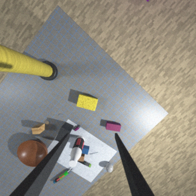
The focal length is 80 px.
Query: Is the bottle at <76, 150> further back in the scene than the block at <113, 126>?
A) No
B) Yes
Result: A
Query: How far is it from the plug at <77, 128> over to the bottle at <76, 150>?
A) 10.9 cm
B) 22.8 cm
Result: A
Query: Which one's nearer, the coin at <60, 115> or pixel <162, 148>?
A) the coin at <60, 115>
B) pixel <162, 148>
Result: A
Query: Distance of the sponge at <87, 102> from the lens?
A) 38.7 cm
B) 9.8 cm
C) 24.5 cm
D) 15.4 cm
Result: A
Query: From the block at <113, 126>, how far is the sponge at <87, 102>?
A) 18.6 cm
B) 4.9 cm
C) 9.6 cm
D) 36.2 cm
Result: A
